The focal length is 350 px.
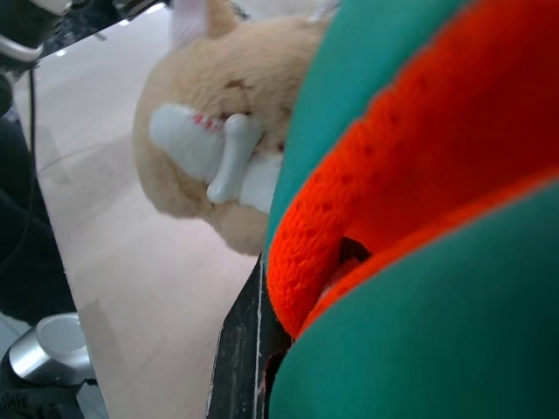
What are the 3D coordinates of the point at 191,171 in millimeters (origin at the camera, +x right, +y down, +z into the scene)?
(-25, -11, 103)

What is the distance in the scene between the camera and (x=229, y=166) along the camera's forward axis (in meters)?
0.101

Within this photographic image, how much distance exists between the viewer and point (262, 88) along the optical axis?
0.095m

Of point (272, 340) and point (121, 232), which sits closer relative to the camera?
point (272, 340)

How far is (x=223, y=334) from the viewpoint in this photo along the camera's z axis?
7.4cm

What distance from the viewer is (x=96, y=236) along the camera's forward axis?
13.08 inches

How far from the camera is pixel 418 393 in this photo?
1.76 inches

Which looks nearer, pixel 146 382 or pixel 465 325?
pixel 465 325

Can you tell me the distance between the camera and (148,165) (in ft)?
0.373

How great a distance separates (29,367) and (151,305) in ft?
0.719

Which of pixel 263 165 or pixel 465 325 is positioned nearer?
pixel 465 325

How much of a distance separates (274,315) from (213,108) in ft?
0.209

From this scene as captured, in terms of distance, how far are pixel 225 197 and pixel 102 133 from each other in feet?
1.265

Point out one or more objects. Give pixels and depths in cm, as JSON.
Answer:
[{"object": "plush charm", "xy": [205, 149], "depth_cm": 10.0}]

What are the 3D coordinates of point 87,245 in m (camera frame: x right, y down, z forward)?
(-0.179, 0.035, 0.328)

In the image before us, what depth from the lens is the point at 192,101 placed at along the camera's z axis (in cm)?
10.1

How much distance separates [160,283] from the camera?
289mm

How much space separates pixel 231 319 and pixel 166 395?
0.689ft
